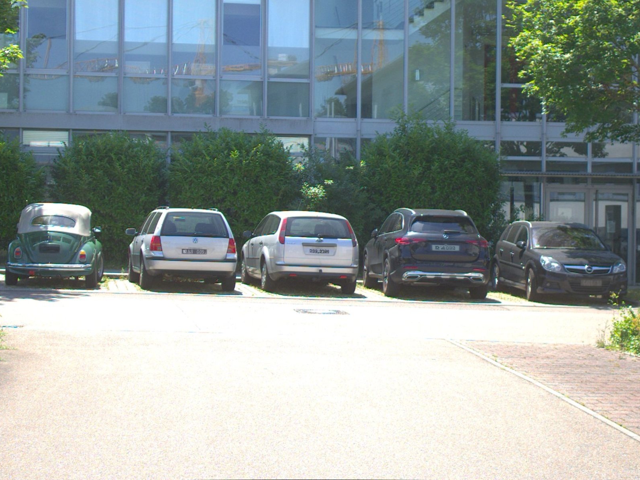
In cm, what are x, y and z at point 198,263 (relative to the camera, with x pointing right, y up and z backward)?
(-212, -41, -2378)

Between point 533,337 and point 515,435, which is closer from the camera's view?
point 515,435

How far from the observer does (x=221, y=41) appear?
34.4 m

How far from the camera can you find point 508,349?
15931mm

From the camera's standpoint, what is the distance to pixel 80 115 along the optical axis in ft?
109

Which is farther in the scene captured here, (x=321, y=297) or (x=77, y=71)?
(x=77, y=71)

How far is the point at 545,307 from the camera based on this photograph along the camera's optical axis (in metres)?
23.9

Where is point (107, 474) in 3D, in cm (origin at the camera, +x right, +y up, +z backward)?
(-123, -135, -794)

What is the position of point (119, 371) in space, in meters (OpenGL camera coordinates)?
(-1.86, -1.21, -12.69)

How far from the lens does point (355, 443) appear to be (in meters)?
9.11

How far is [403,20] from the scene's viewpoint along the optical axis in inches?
1447

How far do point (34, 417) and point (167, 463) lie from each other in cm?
205

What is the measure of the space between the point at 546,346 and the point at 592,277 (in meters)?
8.18

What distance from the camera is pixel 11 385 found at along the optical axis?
1169 cm

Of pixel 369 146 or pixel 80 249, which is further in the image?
pixel 369 146

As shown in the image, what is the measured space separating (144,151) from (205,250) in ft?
24.1

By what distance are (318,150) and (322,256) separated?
691 cm

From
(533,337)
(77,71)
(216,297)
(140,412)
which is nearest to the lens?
(140,412)

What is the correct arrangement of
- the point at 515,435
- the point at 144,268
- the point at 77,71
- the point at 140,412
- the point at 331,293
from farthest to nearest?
the point at 77,71 → the point at 144,268 → the point at 331,293 → the point at 140,412 → the point at 515,435

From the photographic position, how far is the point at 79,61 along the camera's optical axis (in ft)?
110

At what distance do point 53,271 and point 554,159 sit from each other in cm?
1606

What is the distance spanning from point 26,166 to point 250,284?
19.8 feet

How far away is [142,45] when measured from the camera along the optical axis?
33.9m
